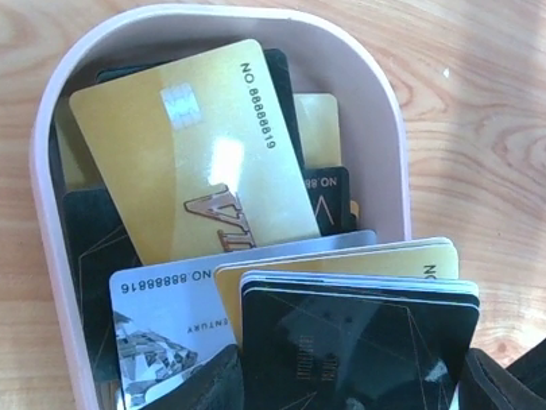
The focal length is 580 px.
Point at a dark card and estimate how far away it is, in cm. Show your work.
Location: (325, 181)
Endpoints: (324, 167), (330, 233)
Size in pixels = √((330 - 324)² + (233 - 167)²) = 66 px
Physical size ≈ 2.1 cm
Distance from the camera = focal length × physical size / size in pixels = 580 × 2.1 / 66 = 18.5 cm
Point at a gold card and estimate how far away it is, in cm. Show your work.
Location: (182, 123)
Endpoints: (162, 64), (220, 253)
Size in pixels = √((220 - 162)² + (253 - 64)²) = 198 px
Physical size ≈ 5.3 cm
Distance from the camera = focal length × physical size / size in pixels = 580 × 5.3 / 198 = 15.5 cm
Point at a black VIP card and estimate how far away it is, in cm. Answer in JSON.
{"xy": [353, 352], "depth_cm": 14.0}
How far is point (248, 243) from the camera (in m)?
0.175
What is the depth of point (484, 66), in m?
0.248
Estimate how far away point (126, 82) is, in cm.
14.7
